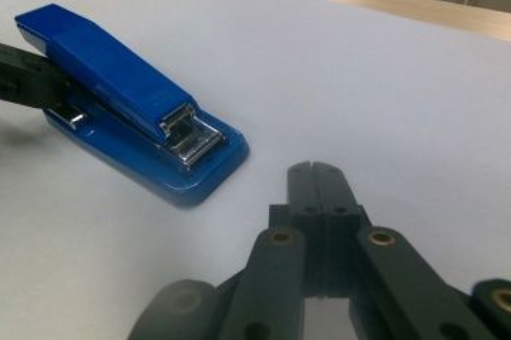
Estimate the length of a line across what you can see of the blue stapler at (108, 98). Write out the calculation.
True size ≈ 12.7 cm
Edges: (32, 54), (233, 171)
Size in pixels = √((233 − 32)² + (171 − 54)²) = 233 px
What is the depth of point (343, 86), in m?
0.20
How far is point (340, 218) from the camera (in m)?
0.07
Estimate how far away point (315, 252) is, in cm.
7.6
